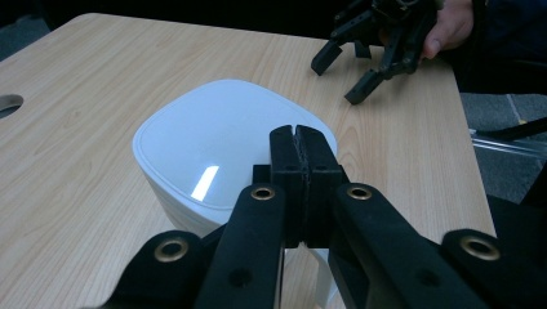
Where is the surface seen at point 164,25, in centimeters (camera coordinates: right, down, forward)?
(-17.9, -21.3, 45.7)

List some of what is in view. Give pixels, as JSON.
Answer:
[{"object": "mug", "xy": [213, 138]}, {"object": "handle", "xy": [323, 276]}]

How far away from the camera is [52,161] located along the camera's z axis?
0.270 meters

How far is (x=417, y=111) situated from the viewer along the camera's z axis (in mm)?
311

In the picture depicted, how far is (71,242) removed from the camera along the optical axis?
8.52 inches

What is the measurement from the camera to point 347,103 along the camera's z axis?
32.1 cm

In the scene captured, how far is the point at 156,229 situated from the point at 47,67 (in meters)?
0.321

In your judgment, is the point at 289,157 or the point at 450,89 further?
the point at 450,89

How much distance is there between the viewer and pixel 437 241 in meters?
0.213

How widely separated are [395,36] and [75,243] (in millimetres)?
346

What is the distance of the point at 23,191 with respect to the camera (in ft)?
0.814

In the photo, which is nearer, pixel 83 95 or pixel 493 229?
pixel 493 229

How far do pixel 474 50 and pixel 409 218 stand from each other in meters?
0.250

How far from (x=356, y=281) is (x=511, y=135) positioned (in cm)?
141.7

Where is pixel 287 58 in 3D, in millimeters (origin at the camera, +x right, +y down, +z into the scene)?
(18, -133, 385)

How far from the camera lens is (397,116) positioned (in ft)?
1.004

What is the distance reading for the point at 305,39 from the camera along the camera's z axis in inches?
16.50

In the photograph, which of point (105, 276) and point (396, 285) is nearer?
point (396, 285)
